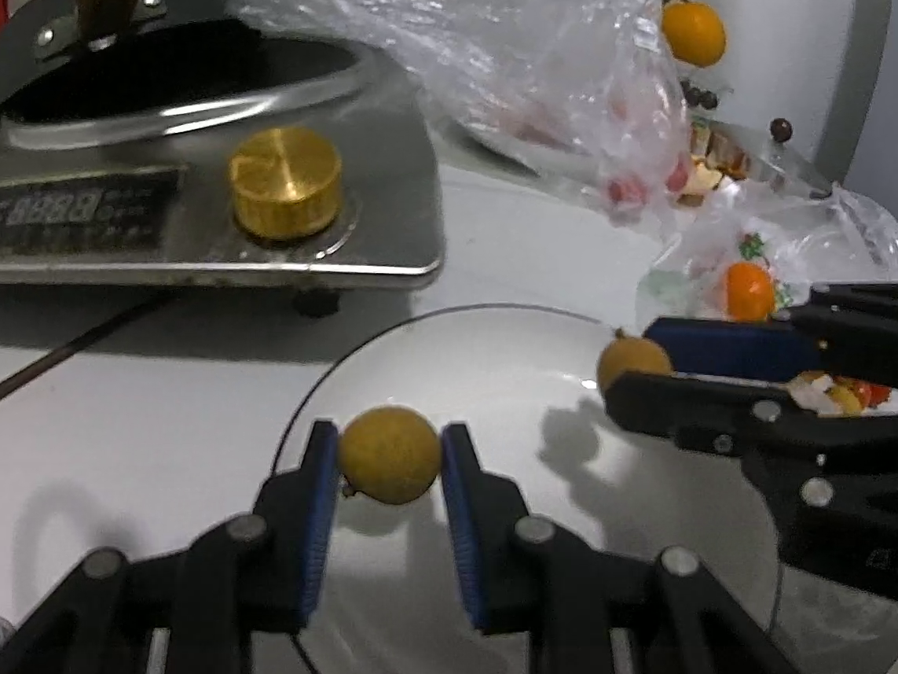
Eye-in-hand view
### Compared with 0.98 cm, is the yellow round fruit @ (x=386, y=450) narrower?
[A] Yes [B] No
B

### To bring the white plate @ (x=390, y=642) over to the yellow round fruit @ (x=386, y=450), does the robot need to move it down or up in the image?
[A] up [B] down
A

